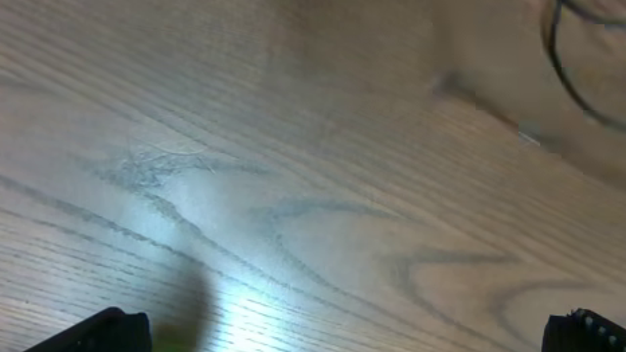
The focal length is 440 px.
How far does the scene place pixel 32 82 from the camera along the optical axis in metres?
0.29

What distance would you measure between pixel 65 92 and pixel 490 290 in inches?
13.73

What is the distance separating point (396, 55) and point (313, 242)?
149 millimetres

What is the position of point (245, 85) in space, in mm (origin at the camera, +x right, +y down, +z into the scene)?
(-45, -61, 301)

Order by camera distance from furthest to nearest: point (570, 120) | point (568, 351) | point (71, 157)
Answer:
point (570, 120) → point (71, 157) → point (568, 351)

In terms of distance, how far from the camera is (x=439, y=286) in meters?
0.35

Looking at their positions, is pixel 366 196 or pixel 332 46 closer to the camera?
pixel 332 46

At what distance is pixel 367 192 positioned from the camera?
32.6 cm

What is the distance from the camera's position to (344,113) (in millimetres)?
312

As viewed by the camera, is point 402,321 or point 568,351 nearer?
point 568,351

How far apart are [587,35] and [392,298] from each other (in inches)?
10.04

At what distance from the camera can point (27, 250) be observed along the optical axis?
0.31 metres

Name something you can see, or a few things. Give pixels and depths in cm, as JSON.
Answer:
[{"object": "tabletop", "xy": [319, 140], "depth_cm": 31.4}]

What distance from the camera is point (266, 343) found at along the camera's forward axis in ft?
1.13

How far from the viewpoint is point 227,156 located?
310mm

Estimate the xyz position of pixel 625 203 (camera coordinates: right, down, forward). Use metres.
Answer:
(0.269, 0.024, 0.351)

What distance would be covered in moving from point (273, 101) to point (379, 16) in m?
0.09

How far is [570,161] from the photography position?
1.107ft
